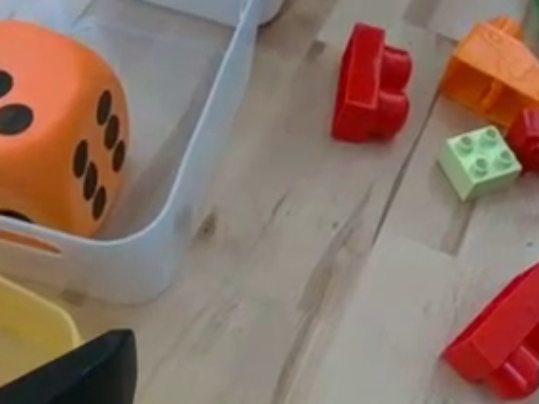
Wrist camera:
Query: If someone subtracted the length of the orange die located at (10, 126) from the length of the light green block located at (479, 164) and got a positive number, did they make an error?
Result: yes
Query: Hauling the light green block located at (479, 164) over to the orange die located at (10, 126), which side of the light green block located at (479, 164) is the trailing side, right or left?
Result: right
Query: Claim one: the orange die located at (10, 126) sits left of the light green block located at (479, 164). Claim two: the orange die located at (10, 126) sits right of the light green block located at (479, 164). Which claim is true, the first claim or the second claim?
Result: the first claim
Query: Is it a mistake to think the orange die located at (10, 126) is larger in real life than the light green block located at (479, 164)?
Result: no
